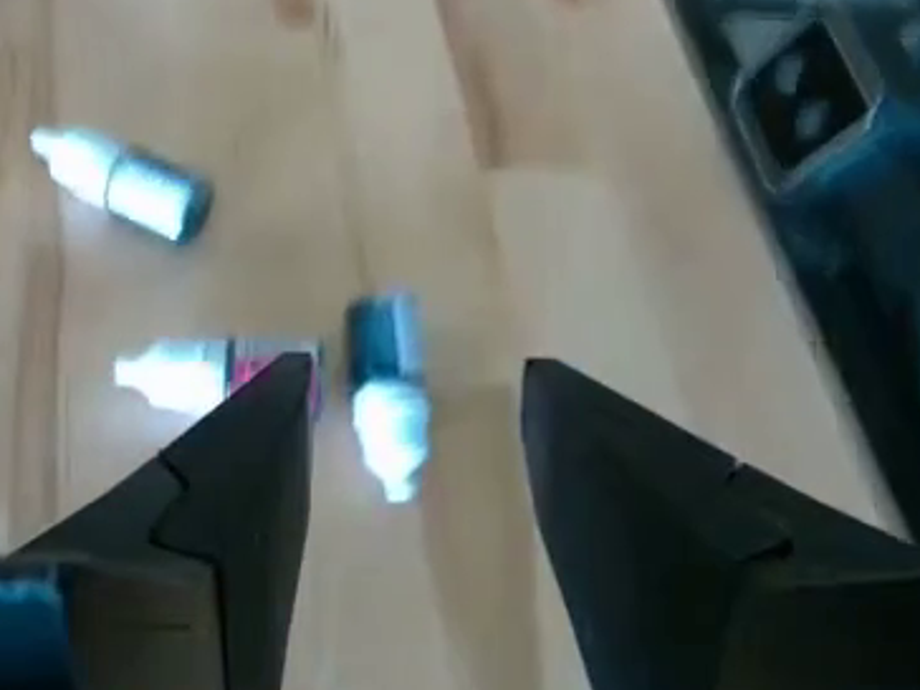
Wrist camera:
Q: How much approach distance remains between the fingertips and the dark bottle at (382,382)?
A: About 7.6 centimetres, forward only.
Q: How far does the dark bottle at (382,382) sit to either side of the jaws?
A: Looks like 0.4 centimetres left.
